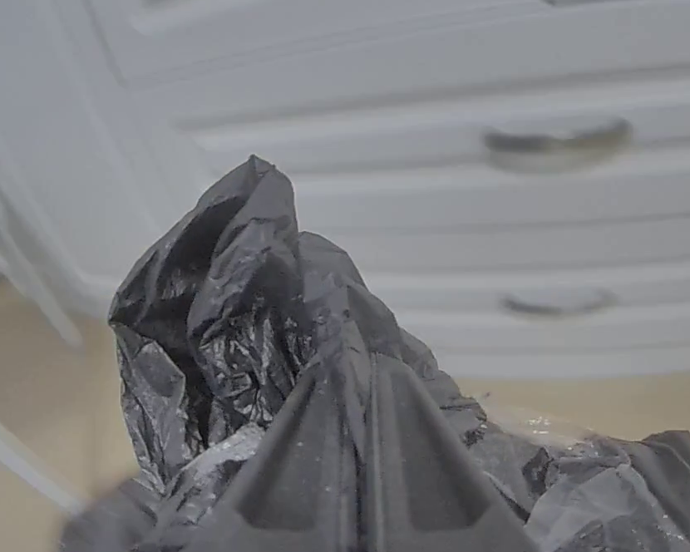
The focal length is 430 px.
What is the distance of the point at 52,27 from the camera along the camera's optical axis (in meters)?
0.362

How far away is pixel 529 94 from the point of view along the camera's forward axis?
273 millimetres

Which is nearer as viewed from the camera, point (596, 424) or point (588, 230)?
point (588, 230)

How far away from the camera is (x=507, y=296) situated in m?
0.432

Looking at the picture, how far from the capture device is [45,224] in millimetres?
677

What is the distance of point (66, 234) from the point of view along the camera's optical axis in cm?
66.8

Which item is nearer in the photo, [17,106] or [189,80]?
[189,80]

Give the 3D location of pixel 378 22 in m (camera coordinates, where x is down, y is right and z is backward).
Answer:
(-0.177, 0.025, -0.268)

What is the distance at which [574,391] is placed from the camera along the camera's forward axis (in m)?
0.502

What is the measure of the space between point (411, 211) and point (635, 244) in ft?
0.669

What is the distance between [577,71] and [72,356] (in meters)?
0.899

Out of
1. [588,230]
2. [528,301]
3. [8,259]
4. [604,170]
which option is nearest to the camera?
[604,170]

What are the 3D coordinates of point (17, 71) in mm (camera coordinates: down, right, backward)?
(-234, -433, -431)

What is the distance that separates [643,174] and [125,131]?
0.514 m

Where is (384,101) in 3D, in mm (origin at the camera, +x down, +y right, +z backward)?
(-133, 31, -314)

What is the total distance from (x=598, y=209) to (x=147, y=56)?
1.417 feet

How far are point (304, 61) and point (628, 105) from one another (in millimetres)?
249

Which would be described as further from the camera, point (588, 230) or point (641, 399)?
point (641, 399)

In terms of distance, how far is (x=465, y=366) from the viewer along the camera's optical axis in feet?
1.804

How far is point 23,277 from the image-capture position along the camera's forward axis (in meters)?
0.698

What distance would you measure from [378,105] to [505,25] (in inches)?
4.56

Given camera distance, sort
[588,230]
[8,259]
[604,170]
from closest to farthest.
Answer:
1. [604,170]
2. [588,230]
3. [8,259]

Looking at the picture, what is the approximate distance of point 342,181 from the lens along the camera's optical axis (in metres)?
0.388
